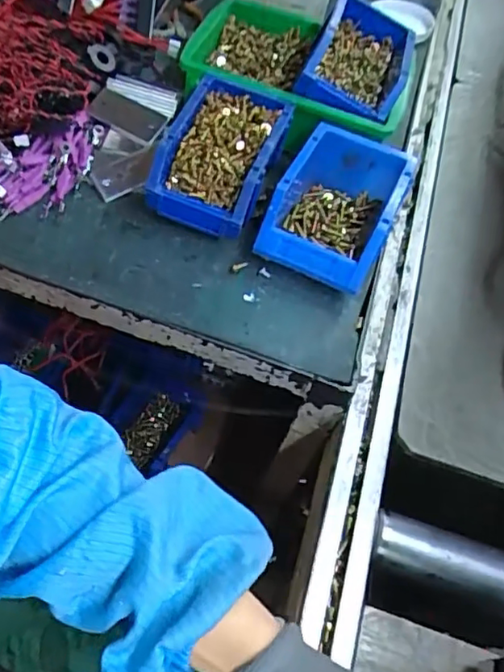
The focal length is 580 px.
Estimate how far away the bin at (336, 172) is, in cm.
57.2
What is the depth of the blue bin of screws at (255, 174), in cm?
60.3
